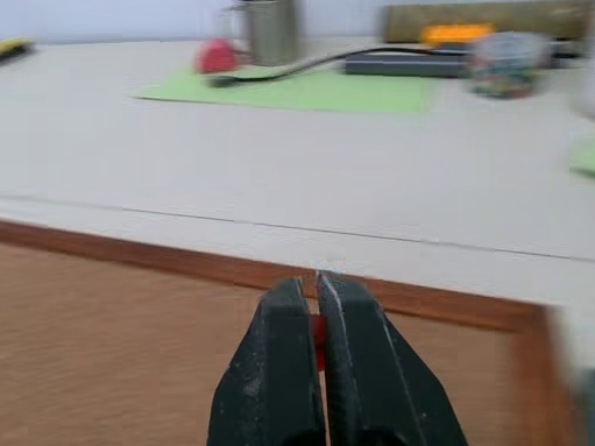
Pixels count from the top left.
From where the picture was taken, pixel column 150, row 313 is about 214 mm away.
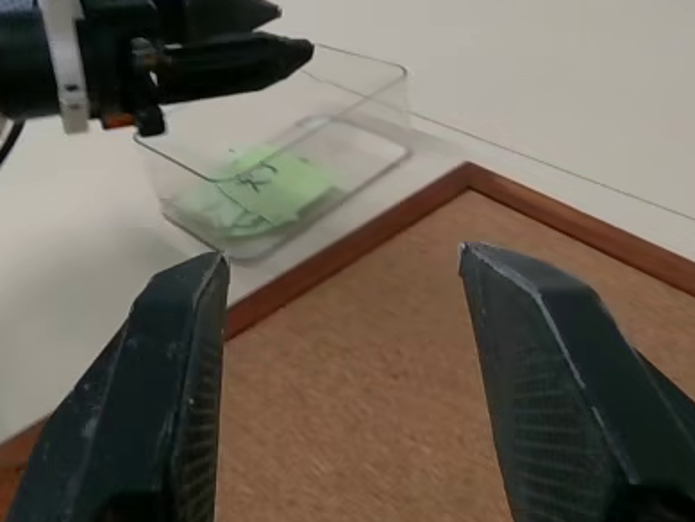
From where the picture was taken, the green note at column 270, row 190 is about 396 mm away.
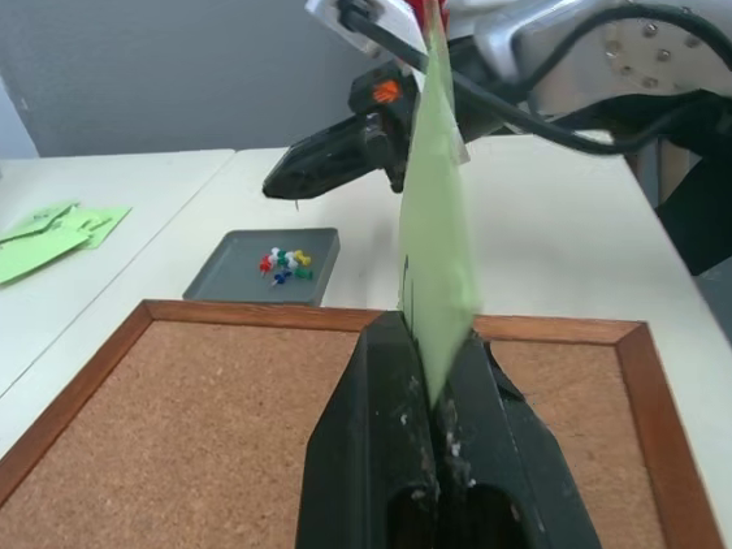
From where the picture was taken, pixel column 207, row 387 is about 258 mm away.
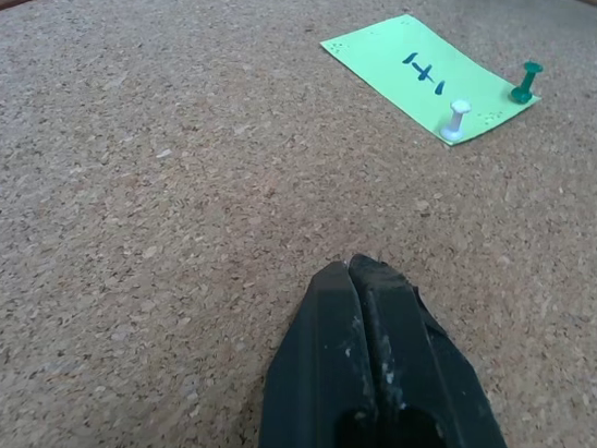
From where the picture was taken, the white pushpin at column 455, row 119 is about 139 mm away.
